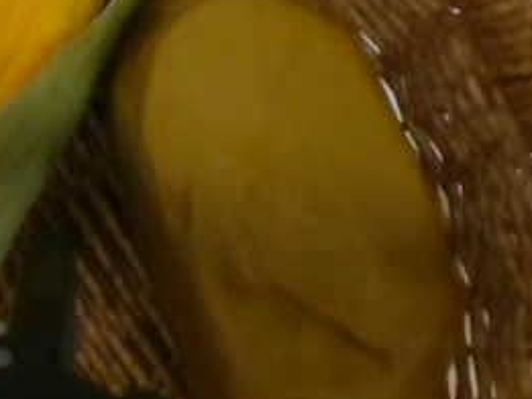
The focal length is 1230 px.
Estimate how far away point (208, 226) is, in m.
0.20
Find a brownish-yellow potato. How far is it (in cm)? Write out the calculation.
Position in the image: (286, 216)
Opposite edges: (146, 262), (421, 170)
Apparent size = sqrt((421 - 146)^2 + (262 - 170)^2) = 290 px
True size ≈ 5.1 cm
Distance = focal length * true size / apparent size = 1230 * 5.1 / 290 = 21.6 cm
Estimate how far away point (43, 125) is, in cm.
21.4
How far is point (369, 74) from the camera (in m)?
0.21
